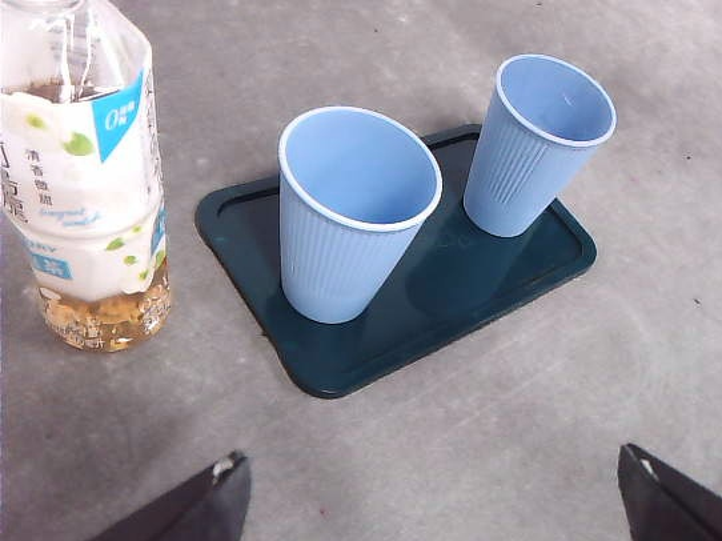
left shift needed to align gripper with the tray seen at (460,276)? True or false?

false

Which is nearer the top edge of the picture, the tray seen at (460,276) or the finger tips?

the tray seen at (460,276)

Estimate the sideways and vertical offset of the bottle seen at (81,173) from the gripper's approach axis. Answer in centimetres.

left: 12.9 cm, then up: 4.4 cm

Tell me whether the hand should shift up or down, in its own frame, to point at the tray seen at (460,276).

down

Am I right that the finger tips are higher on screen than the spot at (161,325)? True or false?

false

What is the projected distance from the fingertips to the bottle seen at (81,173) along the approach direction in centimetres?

about 12.0 cm

